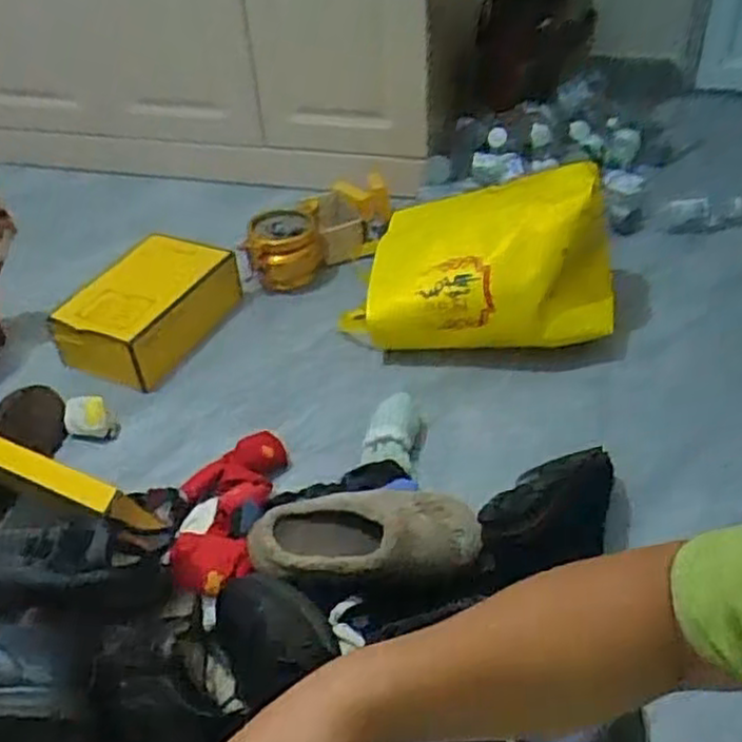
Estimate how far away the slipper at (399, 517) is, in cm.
88.4
